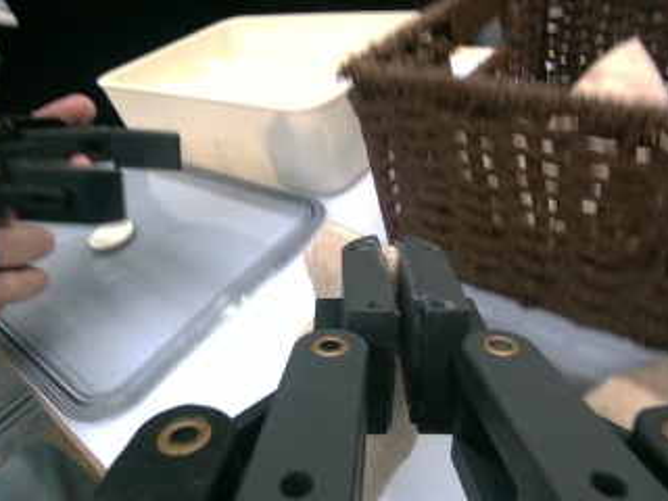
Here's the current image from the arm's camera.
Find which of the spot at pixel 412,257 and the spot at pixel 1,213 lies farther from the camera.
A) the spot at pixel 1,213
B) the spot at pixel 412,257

A

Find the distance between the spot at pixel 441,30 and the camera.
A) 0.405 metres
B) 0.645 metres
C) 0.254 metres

C

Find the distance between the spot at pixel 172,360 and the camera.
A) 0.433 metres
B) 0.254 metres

B

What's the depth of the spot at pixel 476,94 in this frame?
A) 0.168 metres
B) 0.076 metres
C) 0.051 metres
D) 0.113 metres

A

